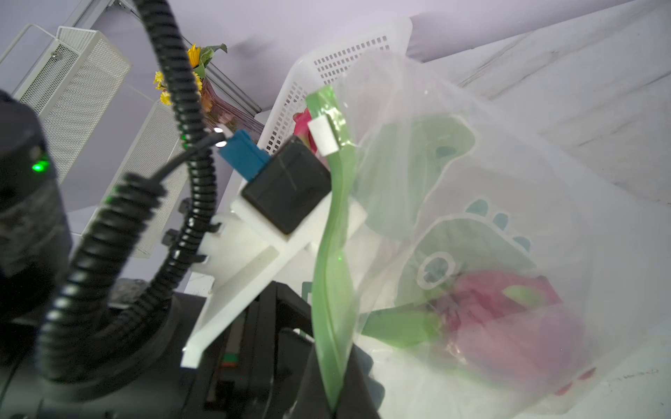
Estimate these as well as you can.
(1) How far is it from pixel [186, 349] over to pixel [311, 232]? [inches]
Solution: 2.6 in.
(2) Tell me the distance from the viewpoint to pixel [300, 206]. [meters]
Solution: 0.089 m.
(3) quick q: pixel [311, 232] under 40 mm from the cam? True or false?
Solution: False.
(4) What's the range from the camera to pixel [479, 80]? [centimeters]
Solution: 35.9 cm.
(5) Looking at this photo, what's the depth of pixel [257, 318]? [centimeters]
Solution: 11.6 cm.
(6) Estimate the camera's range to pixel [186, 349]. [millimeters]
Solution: 93 mm.
